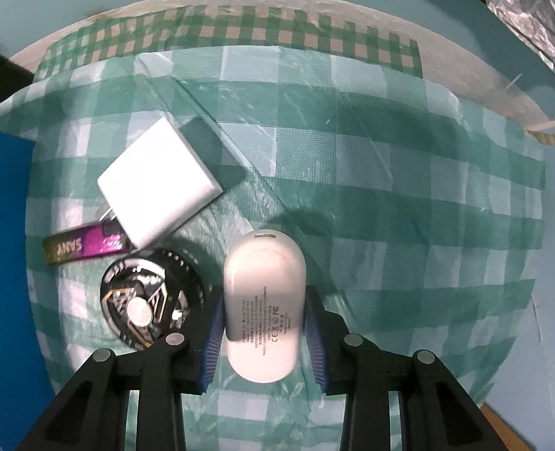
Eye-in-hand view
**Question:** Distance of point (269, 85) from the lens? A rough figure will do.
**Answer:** 0.13 metres

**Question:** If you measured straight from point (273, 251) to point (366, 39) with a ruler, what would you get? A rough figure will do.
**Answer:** 0.61 metres

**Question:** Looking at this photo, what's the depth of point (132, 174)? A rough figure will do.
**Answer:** 0.10 metres

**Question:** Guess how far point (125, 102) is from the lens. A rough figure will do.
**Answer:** 0.12 metres

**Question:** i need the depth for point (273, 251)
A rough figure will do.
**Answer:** 0.10 metres

